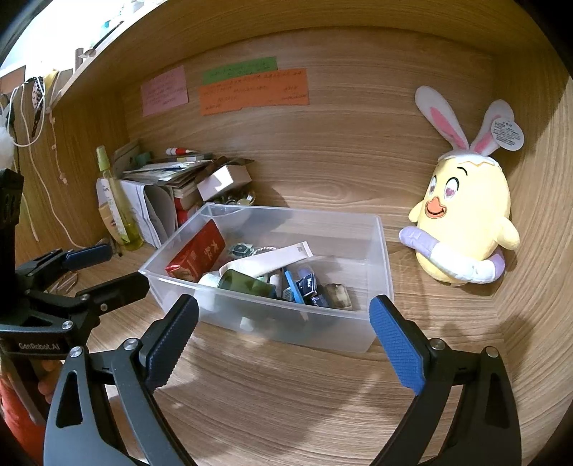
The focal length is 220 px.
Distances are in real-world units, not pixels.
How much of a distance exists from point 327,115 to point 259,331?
1.050 ft

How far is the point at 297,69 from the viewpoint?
275mm

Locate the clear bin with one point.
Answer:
(381, 251)

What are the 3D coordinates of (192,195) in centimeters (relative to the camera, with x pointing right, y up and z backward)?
(-16.4, 7.7, -37.4)

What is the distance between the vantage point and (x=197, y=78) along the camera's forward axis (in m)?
0.32

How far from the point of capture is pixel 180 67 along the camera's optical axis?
0.31 metres

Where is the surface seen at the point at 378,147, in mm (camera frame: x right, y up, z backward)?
(153, 143, -309)

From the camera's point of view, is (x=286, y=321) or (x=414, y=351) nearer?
(x=414, y=351)

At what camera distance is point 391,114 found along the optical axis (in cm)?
27.0

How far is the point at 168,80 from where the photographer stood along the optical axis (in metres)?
0.33

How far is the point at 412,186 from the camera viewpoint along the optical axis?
0.32m

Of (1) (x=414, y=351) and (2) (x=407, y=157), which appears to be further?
(2) (x=407, y=157)

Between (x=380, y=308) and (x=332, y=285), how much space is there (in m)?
0.17

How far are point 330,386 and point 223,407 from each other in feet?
0.34

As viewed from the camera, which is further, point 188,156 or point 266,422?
point 188,156

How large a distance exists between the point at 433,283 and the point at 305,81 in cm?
35.9

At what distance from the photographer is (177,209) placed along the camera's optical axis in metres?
0.37

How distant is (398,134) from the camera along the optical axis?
285 millimetres
